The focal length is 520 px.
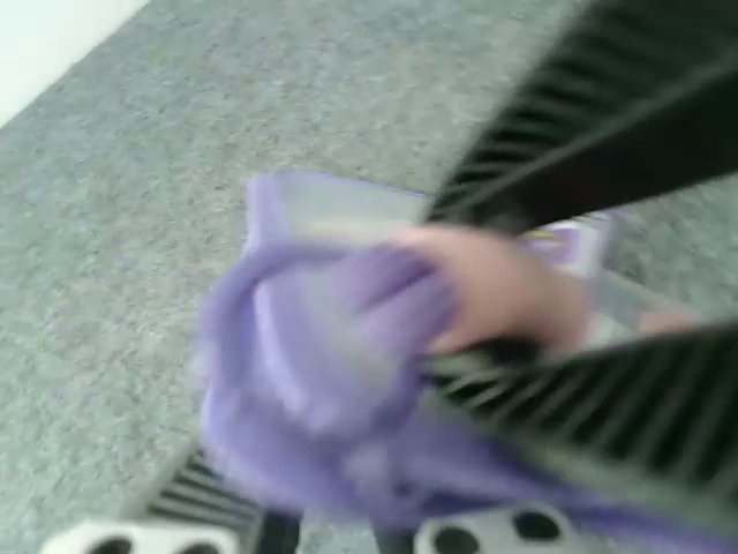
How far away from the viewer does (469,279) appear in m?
0.065

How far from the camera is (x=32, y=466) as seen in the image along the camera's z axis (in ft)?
1.024

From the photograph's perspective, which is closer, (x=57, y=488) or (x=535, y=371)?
(x=535, y=371)

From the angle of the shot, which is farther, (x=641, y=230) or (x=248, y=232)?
(x=248, y=232)

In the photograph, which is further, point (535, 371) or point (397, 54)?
point (397, 54)

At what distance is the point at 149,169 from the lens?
0.371 m

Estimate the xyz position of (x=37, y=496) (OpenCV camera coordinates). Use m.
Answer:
(-0.193, 0.129, 0.304)

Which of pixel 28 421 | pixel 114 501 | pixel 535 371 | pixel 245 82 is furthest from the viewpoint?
pixel 245 82

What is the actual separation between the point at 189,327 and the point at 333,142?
147 mm

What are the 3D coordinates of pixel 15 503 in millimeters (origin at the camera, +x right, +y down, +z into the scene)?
(-208, 134, 307)

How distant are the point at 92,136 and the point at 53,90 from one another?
0.245 feet

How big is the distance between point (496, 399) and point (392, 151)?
27.0 centimetres

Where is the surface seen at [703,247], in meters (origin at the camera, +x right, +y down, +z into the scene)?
(0.165, -0.014, 0.256)

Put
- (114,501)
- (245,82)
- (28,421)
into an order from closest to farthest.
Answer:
1. (114,501)
2. (28,421)
3. (245,82)

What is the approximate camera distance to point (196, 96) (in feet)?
1.257

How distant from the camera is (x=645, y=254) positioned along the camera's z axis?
0.858ft

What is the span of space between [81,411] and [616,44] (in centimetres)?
34.3

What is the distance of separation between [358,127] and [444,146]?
0.059 m

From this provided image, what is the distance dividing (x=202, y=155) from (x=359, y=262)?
33.1cm

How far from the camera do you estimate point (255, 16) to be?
39.5 cm

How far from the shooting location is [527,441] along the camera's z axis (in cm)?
6.2

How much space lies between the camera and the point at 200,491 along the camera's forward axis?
0.272 feet

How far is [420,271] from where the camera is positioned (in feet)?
0.208
